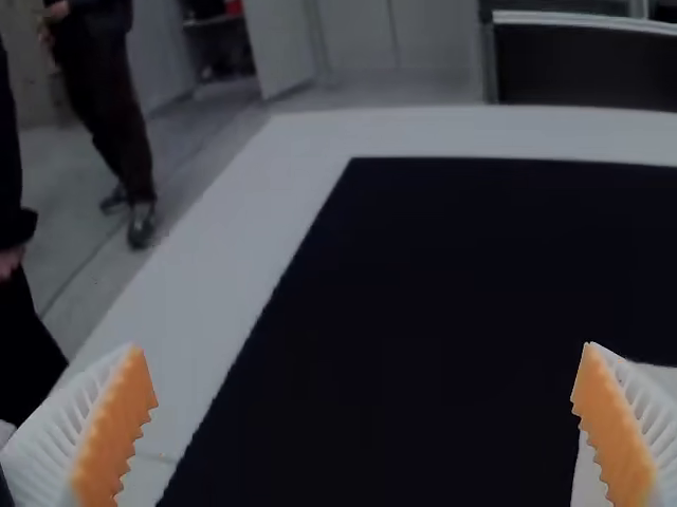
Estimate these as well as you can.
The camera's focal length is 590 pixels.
1. i need the depth for the spot at pixel (439,437)
In cm, please.
41.3 centimetres
2. What's the length of the vector from the spot at pixel (439,437) to the spot at pixel (60,420), in cm?
35.4 centimetres
3. What depth would a depth sensor at the camera report for the spot at pixel (60,420), in cm?
9.1 centimetres
4. Determine whether the spot at pixel (299,93) is located at a distance greater than 220 centimetres from the camera. Write 1 for yes and 0 for no.
1
5. If you measured from the camera, how much farther would the spot at pixel (237,42) be than the spot at pixel (445,319), in cm?
332.1 centimetres
